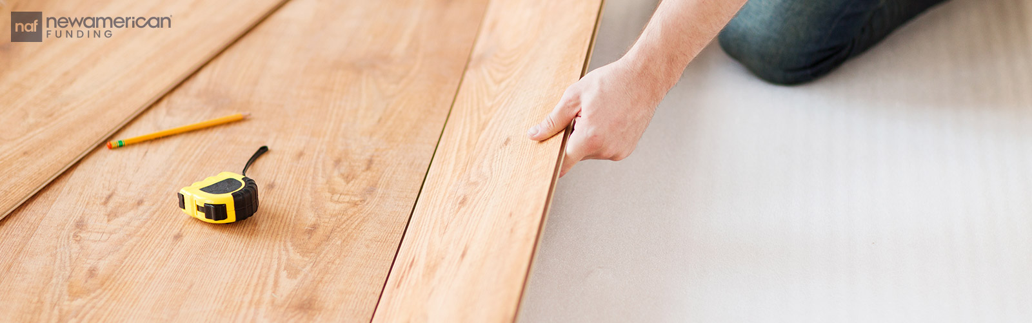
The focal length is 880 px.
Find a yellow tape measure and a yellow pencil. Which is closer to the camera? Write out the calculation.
Yellow tape measure: pixel (223, 196), depth ~ 82.8 cm
Yellow pencil: pixel (178, 130), depth ~ 95.9 cm
Comparison: 82.8 < 95.9
Answer: yellow tape measure
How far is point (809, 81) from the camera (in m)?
1.380
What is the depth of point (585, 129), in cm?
91.2
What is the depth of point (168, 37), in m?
1.129
